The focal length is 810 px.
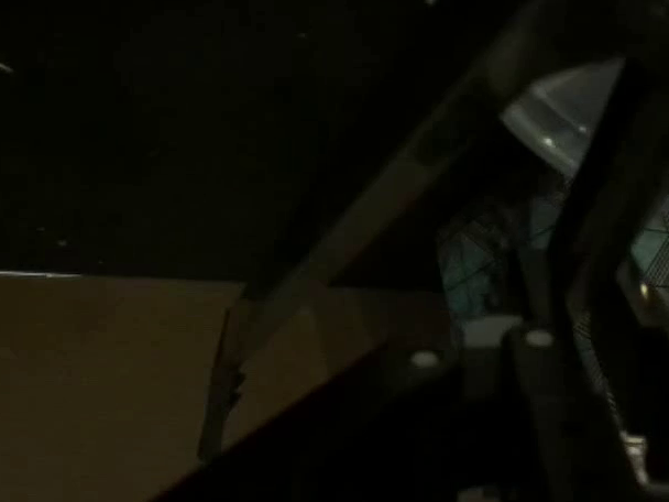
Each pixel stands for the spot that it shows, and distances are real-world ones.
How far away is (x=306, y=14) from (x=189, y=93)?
6.5cm

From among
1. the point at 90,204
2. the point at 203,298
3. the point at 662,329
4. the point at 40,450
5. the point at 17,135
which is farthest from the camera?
the point at 203,298

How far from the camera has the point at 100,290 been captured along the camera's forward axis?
492mm

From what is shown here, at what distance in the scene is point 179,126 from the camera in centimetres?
33.9

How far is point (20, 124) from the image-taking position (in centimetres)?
33.3

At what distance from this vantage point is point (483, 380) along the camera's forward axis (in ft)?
0.407

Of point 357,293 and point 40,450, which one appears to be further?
point 357,293

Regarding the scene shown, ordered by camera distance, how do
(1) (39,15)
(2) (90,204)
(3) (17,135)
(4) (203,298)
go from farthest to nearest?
(4) (203,298), (2) (90,204), (3) (17,135), (1) (39,15)

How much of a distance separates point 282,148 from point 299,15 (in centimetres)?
9.1

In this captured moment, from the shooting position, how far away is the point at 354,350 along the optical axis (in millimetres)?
544

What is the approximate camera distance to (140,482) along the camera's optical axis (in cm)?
47.1

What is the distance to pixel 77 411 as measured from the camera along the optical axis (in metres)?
0.471

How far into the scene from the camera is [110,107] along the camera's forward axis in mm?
323

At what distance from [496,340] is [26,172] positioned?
0.949 ft

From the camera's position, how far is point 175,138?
0.347 meters

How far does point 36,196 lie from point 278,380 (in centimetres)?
19.6

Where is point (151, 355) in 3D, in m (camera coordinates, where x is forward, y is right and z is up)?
(0.493, -0.106, -0.061)

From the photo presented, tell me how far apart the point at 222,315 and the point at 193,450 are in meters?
0.082

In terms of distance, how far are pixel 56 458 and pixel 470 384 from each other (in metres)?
0.389

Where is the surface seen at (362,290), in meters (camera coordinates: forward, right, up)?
(0.551, 0.020, -0.026)

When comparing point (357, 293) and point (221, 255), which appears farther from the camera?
point (357, 293)

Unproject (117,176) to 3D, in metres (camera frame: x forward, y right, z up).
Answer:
(0.378, -0.097, 0.034)

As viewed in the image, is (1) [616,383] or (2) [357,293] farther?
(2) [357,293]
